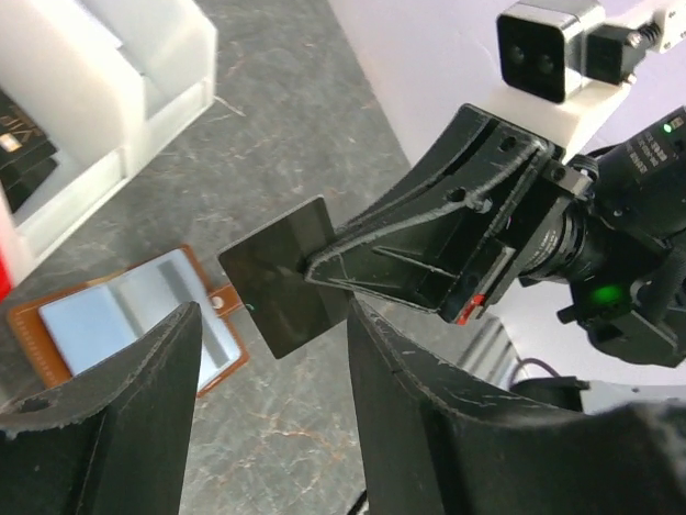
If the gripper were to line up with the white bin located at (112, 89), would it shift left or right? Should be left.
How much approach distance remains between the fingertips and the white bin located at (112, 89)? 17.6cm along the approach axis.
